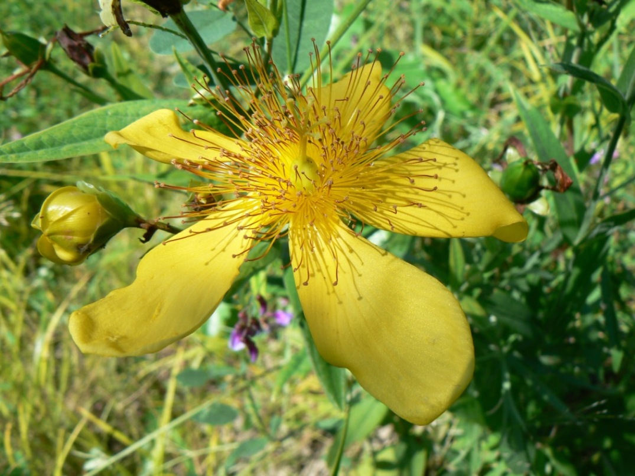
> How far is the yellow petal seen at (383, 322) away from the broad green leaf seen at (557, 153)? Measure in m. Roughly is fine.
The yellow petal seen at (383, 322) and the broad green leaf seen at (557, 153) are 0.05 metres apart.
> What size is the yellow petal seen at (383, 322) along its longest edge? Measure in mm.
Measured along its longest side, the yellow petal seen at (383, 322) is about 35 millimetres.
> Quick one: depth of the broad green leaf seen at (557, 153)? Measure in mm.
The range from the camera to the broad green leaf seen at (557, 153) is 122 millimetres.
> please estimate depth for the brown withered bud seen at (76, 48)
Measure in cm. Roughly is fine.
The distance from the camera to the brown withered bud seen at (76, 48) is 12 centimetres.
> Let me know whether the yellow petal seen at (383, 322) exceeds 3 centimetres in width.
Nope.
